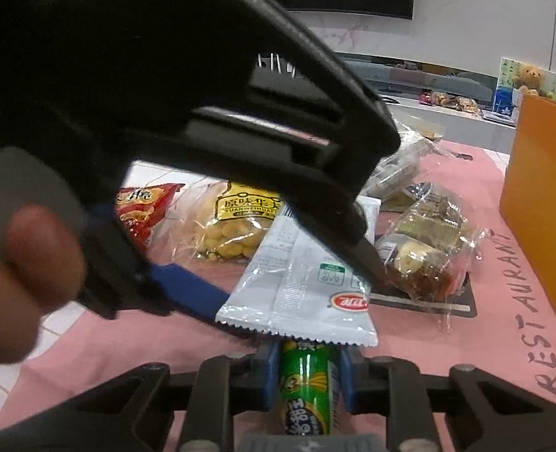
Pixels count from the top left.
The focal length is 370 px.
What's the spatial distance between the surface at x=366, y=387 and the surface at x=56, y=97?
0.102 meters
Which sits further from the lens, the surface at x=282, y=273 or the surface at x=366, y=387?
the surface at x=282, y=273
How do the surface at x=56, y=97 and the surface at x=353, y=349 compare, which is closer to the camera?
the surface at x=56, y=97
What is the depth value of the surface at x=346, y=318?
0.120 meters
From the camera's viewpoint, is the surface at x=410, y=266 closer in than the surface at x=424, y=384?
no
